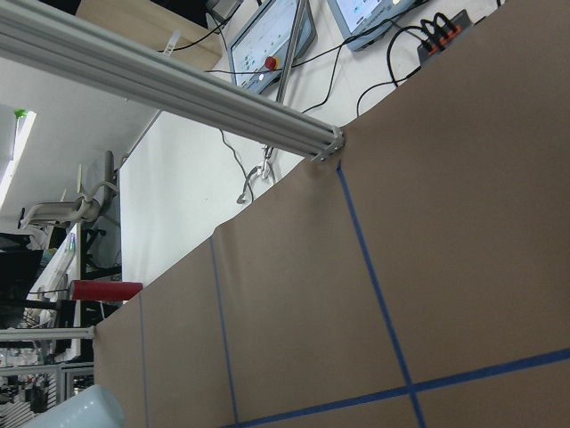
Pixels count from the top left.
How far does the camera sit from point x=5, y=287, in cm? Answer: 200.9 cm
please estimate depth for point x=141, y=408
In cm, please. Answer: 109.2 cm
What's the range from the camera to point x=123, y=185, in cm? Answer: 174.0 cm
